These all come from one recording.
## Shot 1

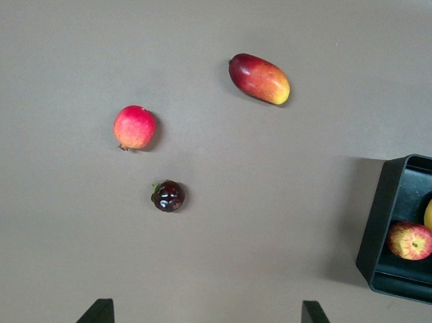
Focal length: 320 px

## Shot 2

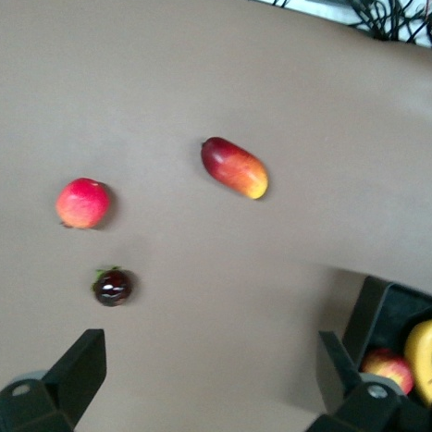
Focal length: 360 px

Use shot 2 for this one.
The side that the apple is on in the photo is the left.
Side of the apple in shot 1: right.
